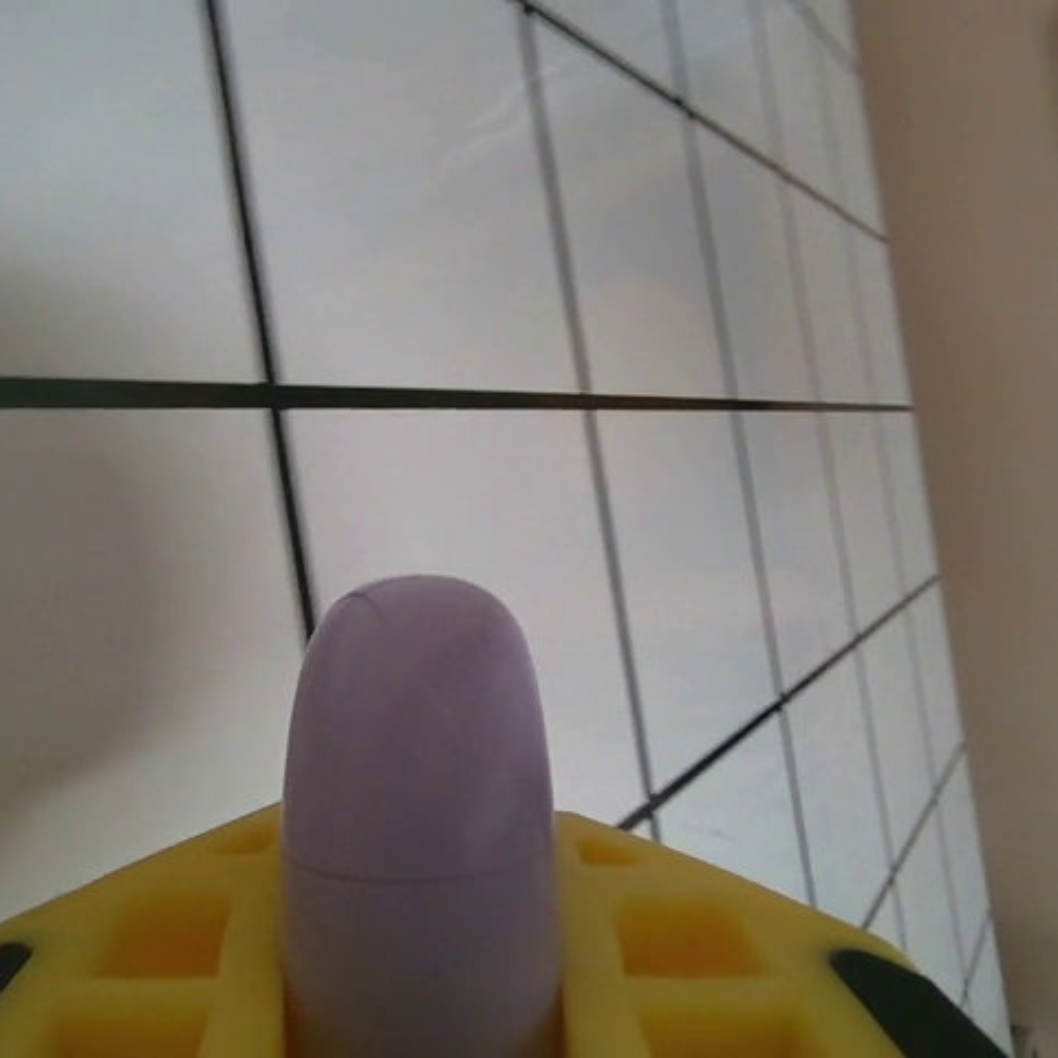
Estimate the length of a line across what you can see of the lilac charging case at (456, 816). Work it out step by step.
Actual size: about 2.0 cm
Endpoints: (282, 822), (553, 814)
Apparent size = sqrt((553 - 282)^2 + (822 - 814)^2) = 271 px
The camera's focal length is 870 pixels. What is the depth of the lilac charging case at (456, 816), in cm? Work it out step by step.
Distance = focal length * actual size / apparent size = 870 * 2.0 / 271 = 6.4 cm
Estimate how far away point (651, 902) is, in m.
0.070
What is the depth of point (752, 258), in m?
0.323
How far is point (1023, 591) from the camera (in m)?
0.544
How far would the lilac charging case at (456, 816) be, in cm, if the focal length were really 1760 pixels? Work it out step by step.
Distance = focal length * actual size / apparent size = 1760 * 2.0 / 271 = 13.0 cm
